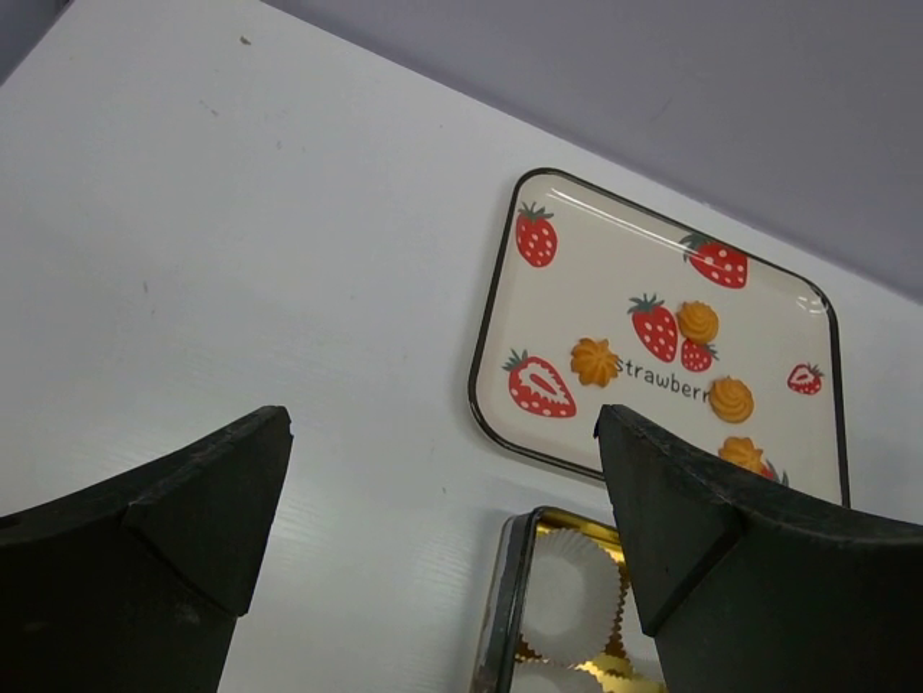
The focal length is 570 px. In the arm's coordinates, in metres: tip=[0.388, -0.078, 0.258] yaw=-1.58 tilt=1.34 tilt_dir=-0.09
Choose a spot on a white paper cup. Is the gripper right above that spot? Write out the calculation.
White paper cup: pixel (574, 581)
Going straight down, the gripper lands at: (336, 533)
Gap right in the picture ≈ 0.164 m
Gap up in the picture ≈ -0.026 m
Picture right, in the arm's axes = (cos(yaw), sin(yaw)) = (cos(-1.58), sin(-1.58)) = (-0.009, -1.000)
Picture up, in the arm's axes = (-sin(yaw), cos(yaw)) = (1.000, -0.009)
Move = gap right × picture right + gap up × picture up = 0.164 × (-0.009, -1.000) + (-0.026) × (1.000, -0.009) = (-0.027, -0.164) m
New position = tip + move = (0.388, -0.078) + (-0.027, -0.164) = (0.361, -0.242) m
Distance to move = √((-0.027)² + (-0.164)²) = 0.166 m
Lined up (within 0.02 m)? 0.166 ≥ 0.02, so no
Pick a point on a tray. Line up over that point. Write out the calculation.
Tray: pixel (620, 306)
Going straight down, the gripper lands at: (336, 533)
Gap right in the picture ≈ 0.224 m
Gap up in the picture ≈ 0.196 m
Picture right, in the arm's axes = (cos(yaw), sin(yaw)) = (cos(-1.58), sin(-1.58)) = (-0.009, -1.000)
Picture up, in the arm's axes = (-sin(yaw), cos(yaw)) = (1.000, -0.009)
Move = gap right × picture right + gap up × picture up = 0.224 × (-0.009, -1.000) + 0.196 × (1.000, -0.009) = (0.194, -0.226) m
New position = tip + move = (0.388, -0.078) + (0.194, -0.226) = (0.582, -0.304) m
Distance to move = √(0.194² + (-0.226)²) = 0.298 m
Already lined up (within 0.02 m)? 0.298 ≥ 0.02, so no
